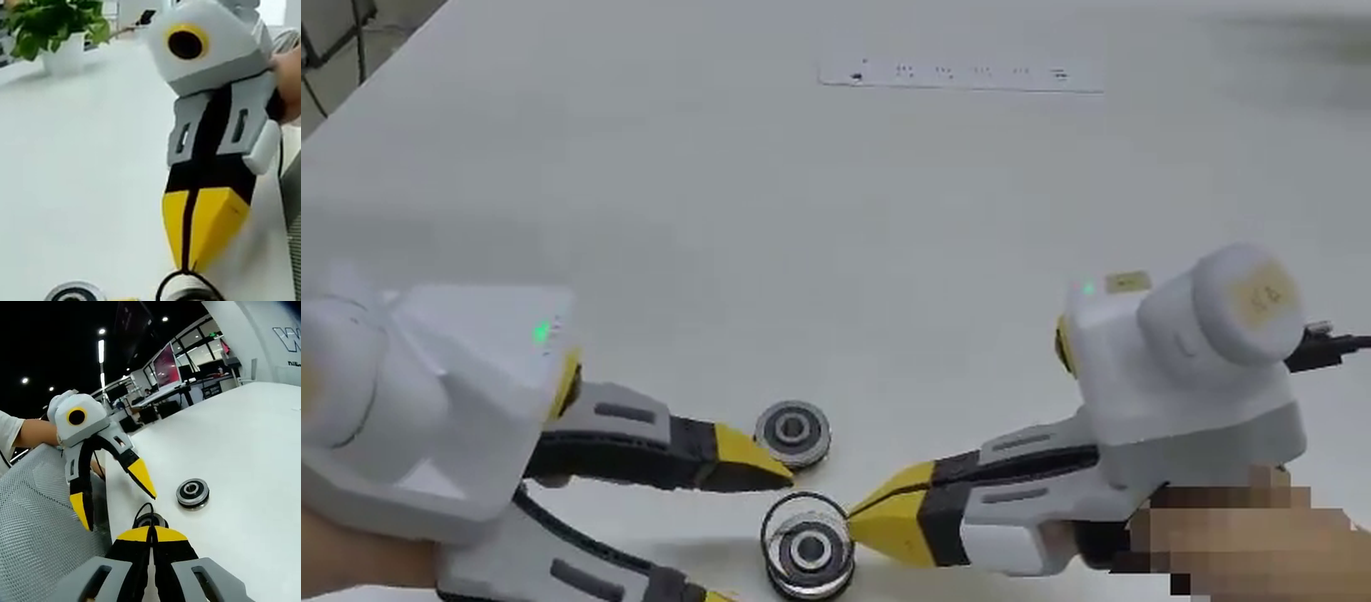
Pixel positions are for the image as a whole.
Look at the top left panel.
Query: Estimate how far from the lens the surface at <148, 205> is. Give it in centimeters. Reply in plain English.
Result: The estimated depth of the surface at <148, 205> from the camera is 26.1 centimeters.
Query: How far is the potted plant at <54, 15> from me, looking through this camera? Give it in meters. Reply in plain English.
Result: The potted plant at <54, 15> has a depth from the camera of 0.743 meters.
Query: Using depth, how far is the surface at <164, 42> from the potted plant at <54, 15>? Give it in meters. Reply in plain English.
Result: Measured point to point, the surface at <164, 42> and the potted plant at <54, 15> are 0.712 meters apart.
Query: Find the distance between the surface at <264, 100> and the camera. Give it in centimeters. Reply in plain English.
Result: The surface at <264, 100> appears at a camera distance of 16.6 centimeters.
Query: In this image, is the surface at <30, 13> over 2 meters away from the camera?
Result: No.
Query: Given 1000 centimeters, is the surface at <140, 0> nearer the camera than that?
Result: Yes.
